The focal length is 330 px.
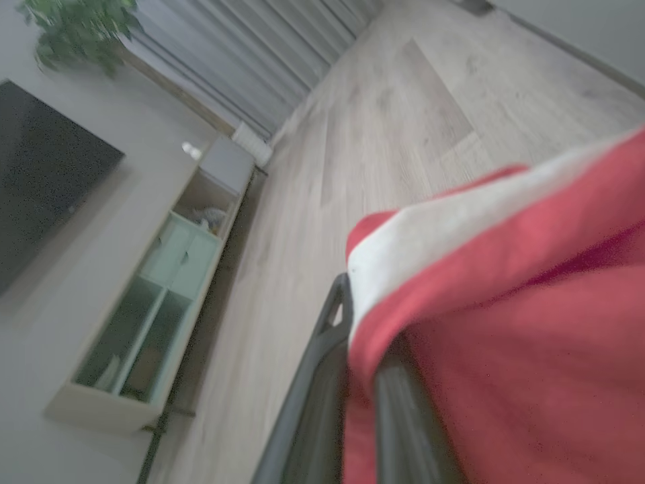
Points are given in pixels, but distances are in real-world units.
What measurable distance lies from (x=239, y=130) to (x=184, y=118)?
51.9 cm

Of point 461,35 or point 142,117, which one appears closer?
point 461,35

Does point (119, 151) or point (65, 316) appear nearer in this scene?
point (65, 316)

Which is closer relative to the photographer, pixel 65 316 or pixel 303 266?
pixel 303 266

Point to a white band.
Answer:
[437, 239]

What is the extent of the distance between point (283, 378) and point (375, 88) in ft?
5.171

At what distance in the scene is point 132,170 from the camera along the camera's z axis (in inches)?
92.88

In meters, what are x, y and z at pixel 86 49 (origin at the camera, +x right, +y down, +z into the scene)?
(-1.663, -1.361, 2.464)

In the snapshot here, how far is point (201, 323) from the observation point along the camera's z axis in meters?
2.050

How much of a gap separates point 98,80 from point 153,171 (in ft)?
2.759

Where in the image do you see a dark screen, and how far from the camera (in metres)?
[1, 181], 1.685 metres

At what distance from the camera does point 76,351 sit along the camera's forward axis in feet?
5.213

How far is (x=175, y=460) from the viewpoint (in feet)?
4.537

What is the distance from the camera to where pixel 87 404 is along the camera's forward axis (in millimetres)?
1308

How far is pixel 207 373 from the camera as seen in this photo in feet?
5.198

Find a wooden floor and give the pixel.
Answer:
(410, 121)

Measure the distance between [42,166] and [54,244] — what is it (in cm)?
44.0

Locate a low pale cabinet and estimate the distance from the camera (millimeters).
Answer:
(155,302), 1638 millimeters

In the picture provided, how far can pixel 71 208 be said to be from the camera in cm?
185.2

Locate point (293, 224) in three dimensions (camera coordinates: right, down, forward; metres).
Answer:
(-0.147, -0.091, 1.734)

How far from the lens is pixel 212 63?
327.8 centimetres
